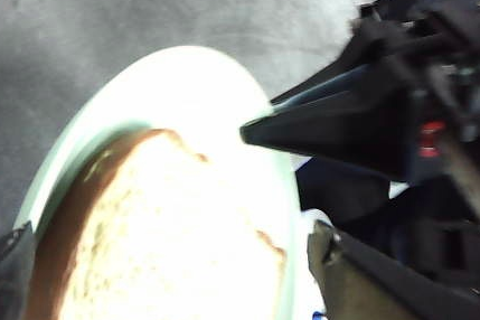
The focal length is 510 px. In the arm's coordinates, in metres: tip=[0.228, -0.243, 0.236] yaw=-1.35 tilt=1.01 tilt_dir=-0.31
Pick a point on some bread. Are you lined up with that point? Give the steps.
Bread: pixel (156, 285)
Where the gripper would land if lowered straight down: (130, 252)
Offset right in the image: about 0.012 m
Offset up in the image: about -0.008 m
Image right, in the arm's axes = (cos(yaw), sin(yaw)) = (cos(-1.35), sin(-1.35)) = (0.219, -0.976)
Image up, in the arm's axes = (-sin(yaw), cos(yaw)) = (0.976, 0.219)
Move = offset right * image right + offset up * image up = 0.012 * (0.219, -0.976) + (-0.008) * (0.976, 0.219) = (-0.005, -0.013) m
New position = tip + move = (0.228, -0.243) + (-0.005, -0.013) = (0.223, -0.256) m
Length of the move = sqrt((-0.005)^2 + (-0.013)^2) = 0.014 m
Lined up (within 0.02 m)? 0.014 < 0.02, so yes
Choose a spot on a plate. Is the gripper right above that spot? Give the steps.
Plate: pixel (188, 90)
Where the gripper would land if lowered straight down: (130, 252)
Offset right in the image: about 0.035 m
Offset up in the image: about 0.074 m
Image right, in the arm's axes = (cos(yaw), sin(yaw)) = (cos(-1.35), sin(-1.35)) = (0.219, -0.976)
Image up, in the arm's axes = (-sin(yaw), cos(yaw)) = (0.976, 0.219)
Move = offset right * image right + offset up * image up = 0.035 * (0.219, -0.976) + 0.074 * (0.976, 0.219) = (0.080, -0.018) m
New position = tip + move = (0.228, -0.243) + (0.080, -0.018) = (0.308, -0.261) m
Length of the move = sqrt(0.080^2 + (-0.018)^2) = 0.082 m
Lined up (within 0.02 m)? 0.082 >= 0.02, so no
